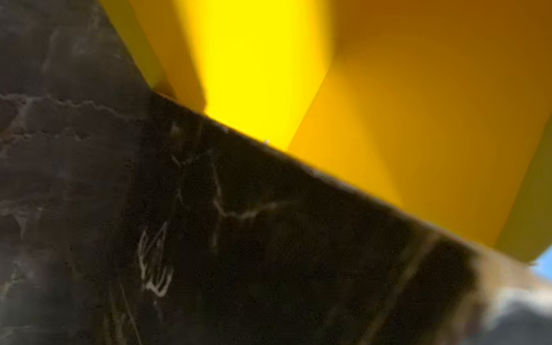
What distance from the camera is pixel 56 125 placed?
124 millimetres

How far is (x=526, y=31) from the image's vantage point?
295mm

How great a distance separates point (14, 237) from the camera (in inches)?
4.69

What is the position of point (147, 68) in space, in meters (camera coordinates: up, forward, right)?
(0.034, 0.155, -0.047)

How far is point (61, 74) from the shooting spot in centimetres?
12.2

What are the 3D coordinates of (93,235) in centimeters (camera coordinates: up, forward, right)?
(-2.2, 15.2, -6.9)

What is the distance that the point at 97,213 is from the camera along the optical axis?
0.15 metres

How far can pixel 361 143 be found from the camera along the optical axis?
0.28 metres

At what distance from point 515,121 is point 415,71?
0.06 metres

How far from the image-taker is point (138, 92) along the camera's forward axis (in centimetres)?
15.5

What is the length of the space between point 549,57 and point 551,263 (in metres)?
0.18

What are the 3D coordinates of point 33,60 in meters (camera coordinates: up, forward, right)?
(0.028, 0.112, -0.066)

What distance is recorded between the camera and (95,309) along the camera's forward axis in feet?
0.54

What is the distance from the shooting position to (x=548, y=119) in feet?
0.86
